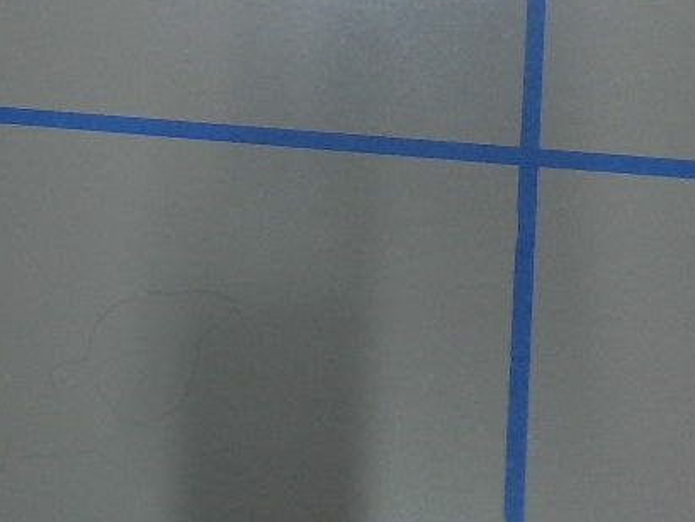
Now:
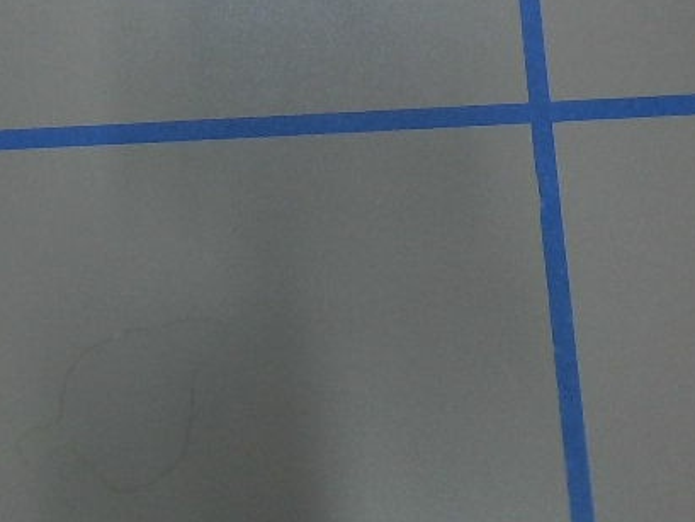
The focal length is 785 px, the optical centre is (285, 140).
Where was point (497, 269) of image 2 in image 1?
[470, 287]
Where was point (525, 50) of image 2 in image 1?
[524, 101]
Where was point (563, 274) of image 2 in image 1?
[528, 300]
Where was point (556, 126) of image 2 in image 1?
[541, 171]
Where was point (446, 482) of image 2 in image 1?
[399, 461]
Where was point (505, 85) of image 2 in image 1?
[501, 129]
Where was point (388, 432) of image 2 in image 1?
[356, 411]
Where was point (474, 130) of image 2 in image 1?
[469, 164]
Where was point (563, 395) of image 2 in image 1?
[512, 403]
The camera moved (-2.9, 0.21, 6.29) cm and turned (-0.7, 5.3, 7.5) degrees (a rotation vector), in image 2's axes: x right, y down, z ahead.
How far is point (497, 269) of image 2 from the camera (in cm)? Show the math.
Same point in image 1: (470, 287)
Lens distortion: small
With the camera's turn undone = (470, 287) rotated by (0.7, -5.3, -7.5) degrees = (411, 254)
Disparity in x = 411 - 497 = -86 px
Pixels from centre = 411 - 285 = 126 px
Depth = (focal length * move right - pixels from centre * move ahead) / disparity = (785 * (-2.9) - 126 * 6.29) / (-86) = (-2276.5 - 792.54) / (-86) = -3069.04 / (-86) = 35.7 cm
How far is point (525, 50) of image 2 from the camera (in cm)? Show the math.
Same point in image 1: (524, 101)
Lens distortion: small
With the camera's turn undone = (524, 101) rotated by (0.7, -5.3, -7.5) degrees = (439, 67)
Disparity in x = 439 - 525 = -86 px
Pixels from centre = 439 - 285 = 154 px
Depth = (focal length * move right - pixels from centre * move ahead) / disparity = (785 * (-2.9) - 154 * 6.29) / (-86) = (-2276.5 - 968.66) / (-86) = -3245.16 / (-86) = 37.7 cm
